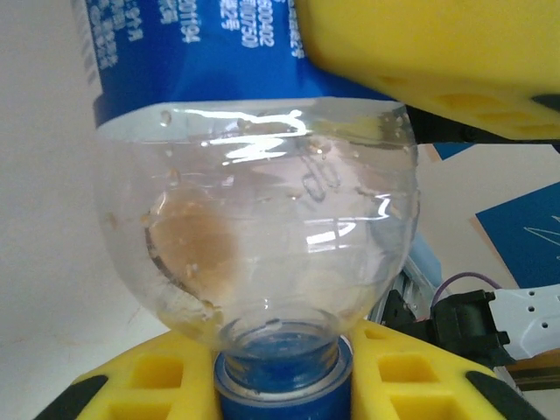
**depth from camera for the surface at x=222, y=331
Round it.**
roughly 7 cm

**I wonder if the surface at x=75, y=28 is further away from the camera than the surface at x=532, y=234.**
no

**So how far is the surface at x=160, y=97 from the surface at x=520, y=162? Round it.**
roughly 68 cm

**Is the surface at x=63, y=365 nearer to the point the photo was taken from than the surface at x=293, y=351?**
no

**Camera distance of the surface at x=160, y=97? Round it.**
roughly 6 cm

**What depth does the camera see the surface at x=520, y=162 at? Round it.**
roughly 58 cm

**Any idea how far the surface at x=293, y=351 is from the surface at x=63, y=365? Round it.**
roughly 20 cm

